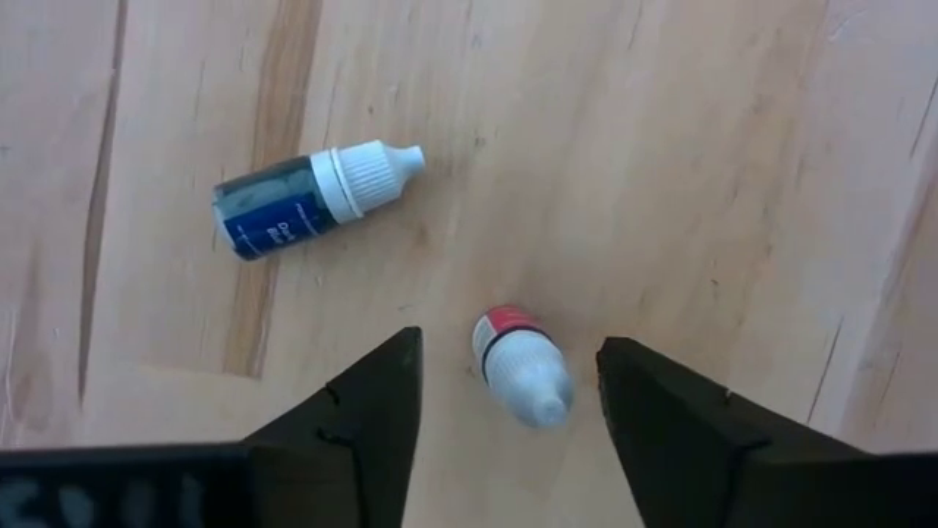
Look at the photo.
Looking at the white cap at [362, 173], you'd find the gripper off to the right in this shot.
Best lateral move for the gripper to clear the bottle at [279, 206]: right.
